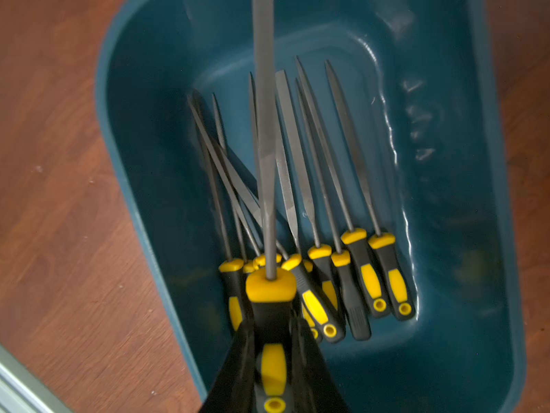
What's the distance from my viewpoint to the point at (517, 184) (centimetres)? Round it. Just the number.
16

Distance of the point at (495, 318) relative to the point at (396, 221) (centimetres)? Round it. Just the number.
7

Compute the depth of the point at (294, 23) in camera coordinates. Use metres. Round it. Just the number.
0.14

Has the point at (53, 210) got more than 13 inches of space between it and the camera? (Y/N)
N

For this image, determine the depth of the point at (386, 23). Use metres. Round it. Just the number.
0.13

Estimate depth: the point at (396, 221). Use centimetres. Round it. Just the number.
16

